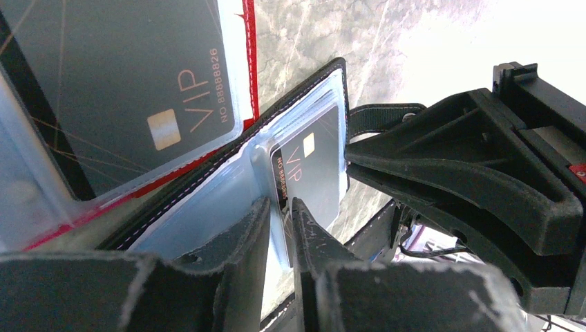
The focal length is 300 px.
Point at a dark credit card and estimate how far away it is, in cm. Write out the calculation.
Pixel: (115, 63)
Edges: (24, 103), (227, 73)
Size in pixels = √((227 − 24)² + (103 − 73)²) = 205 px
Real size ≈ 5.3 cm
Depth = focal length × real size / size in pixels = 300 × 5.3 / 205 = 7.8 cm
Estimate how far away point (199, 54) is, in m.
0.089
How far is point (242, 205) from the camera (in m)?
0.136
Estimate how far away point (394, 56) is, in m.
0.228
